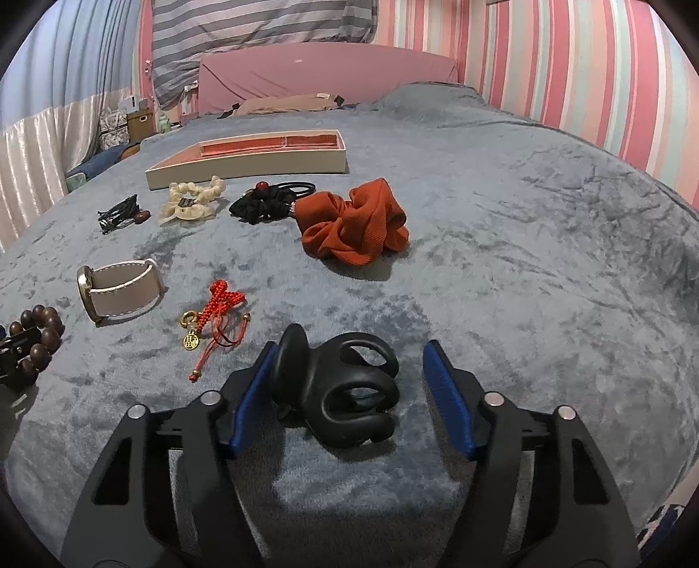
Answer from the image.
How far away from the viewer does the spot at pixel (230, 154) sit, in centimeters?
Approx. 49.5 cm.
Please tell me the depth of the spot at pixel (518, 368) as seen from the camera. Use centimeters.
Approx. 12.7 cm.
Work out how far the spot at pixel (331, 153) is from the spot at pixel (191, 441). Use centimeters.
Approx. 36.7 cm.
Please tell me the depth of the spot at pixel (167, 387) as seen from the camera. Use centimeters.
Approx. 10.4 cm.
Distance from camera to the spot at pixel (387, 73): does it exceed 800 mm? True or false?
True.
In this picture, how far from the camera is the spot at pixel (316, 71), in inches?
Approx. 59.1 in.
